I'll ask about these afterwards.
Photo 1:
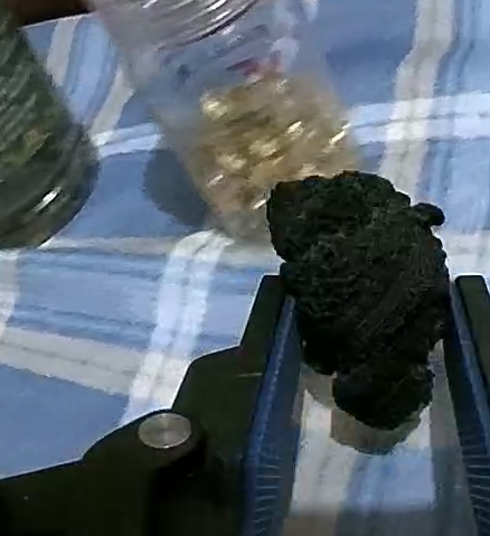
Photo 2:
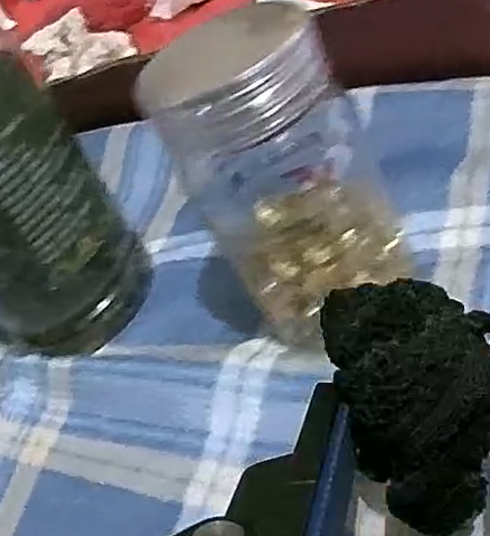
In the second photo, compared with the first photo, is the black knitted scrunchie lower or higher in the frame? lower
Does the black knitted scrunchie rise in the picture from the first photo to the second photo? no
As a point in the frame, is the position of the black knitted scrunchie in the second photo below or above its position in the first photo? below
